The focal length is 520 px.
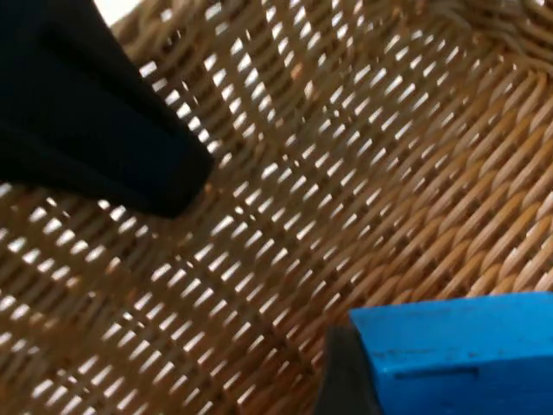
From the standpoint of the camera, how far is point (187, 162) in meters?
0.14

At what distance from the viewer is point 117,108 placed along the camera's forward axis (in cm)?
11.7

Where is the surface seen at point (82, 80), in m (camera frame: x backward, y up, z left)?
(-0.113, 0.030, 0.041)

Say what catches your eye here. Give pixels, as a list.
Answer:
- blue cube [458, 350]

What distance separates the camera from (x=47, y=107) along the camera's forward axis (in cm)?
10.8

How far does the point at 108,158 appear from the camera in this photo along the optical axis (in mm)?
118

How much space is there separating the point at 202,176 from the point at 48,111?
4.8cm

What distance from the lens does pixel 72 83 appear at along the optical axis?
0.365 feet

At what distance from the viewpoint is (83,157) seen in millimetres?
112

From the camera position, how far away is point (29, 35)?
0.10 metres

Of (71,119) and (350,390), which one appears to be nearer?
(350,390)

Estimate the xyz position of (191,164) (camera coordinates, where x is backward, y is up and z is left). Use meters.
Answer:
(-0.141, 0.016, 0.023)

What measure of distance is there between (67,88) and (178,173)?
0.120 ft

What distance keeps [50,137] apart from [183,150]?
3.8 centimetres

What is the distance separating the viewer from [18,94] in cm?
10.5

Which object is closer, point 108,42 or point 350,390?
point 350,390
